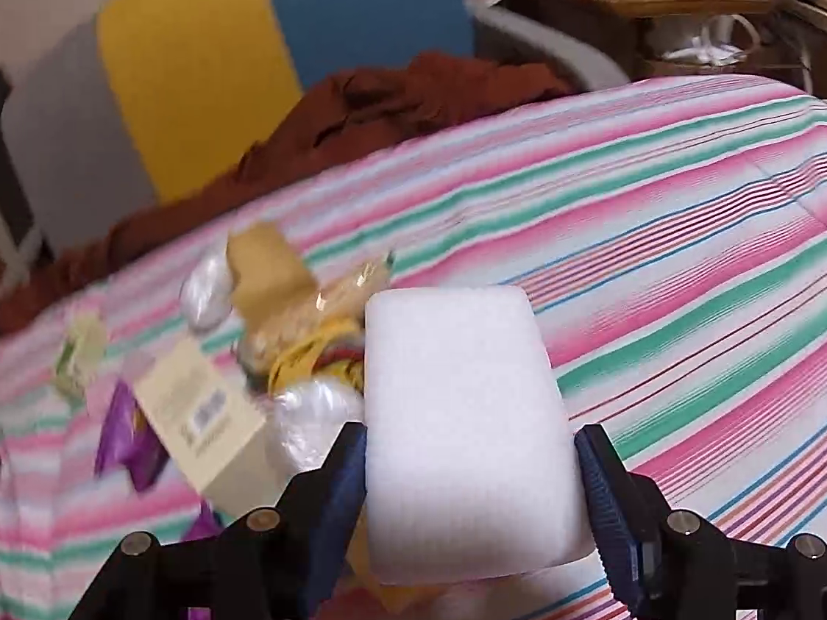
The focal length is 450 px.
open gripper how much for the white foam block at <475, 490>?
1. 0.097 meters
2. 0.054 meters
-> 2
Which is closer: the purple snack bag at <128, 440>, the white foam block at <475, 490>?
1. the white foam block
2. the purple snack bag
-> 1
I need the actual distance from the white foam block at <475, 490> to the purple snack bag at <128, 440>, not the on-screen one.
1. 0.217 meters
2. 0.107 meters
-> 1
